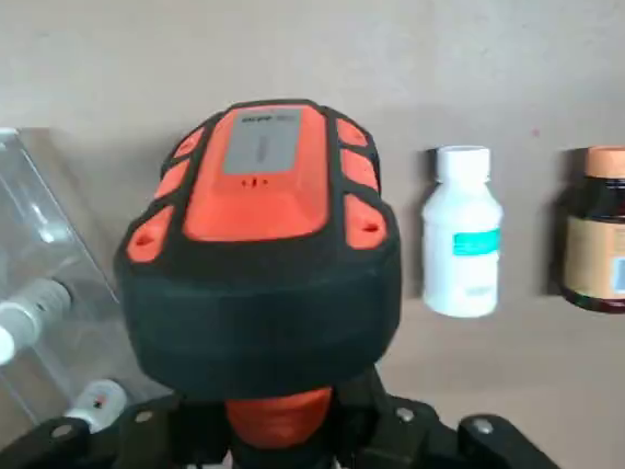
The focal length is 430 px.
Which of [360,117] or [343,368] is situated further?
[360,117]

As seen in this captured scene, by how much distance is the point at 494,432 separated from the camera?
9.4cm

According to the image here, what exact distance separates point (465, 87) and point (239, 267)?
23.0 cm

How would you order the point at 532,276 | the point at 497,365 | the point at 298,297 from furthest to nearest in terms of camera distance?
1. the point at 497,365
2. the point at 532,276
3. the point at 298,297

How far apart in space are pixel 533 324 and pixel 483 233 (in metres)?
0.113

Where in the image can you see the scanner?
(254,191)

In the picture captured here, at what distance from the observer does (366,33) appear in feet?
0.803

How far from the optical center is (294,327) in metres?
0.073

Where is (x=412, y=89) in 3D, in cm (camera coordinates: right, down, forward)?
(6.0, -8.8, 25.5)

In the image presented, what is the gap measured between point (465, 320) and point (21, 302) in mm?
290

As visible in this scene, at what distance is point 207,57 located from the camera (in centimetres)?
24.7

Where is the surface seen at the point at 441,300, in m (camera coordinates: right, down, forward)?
(0.078, 0.040, 0.257)

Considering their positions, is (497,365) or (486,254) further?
(497,365)

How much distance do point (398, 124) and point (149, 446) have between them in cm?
22.2

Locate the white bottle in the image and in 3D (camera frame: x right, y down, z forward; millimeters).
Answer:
(463, 241), at (86, 4, 241)

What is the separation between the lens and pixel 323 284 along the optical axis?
0.236ft

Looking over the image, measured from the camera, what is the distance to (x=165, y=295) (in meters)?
0.073

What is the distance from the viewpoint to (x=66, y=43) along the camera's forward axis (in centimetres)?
24.3

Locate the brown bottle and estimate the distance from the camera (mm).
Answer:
[611,235], 244 mm

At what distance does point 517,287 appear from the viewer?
0.296 meters
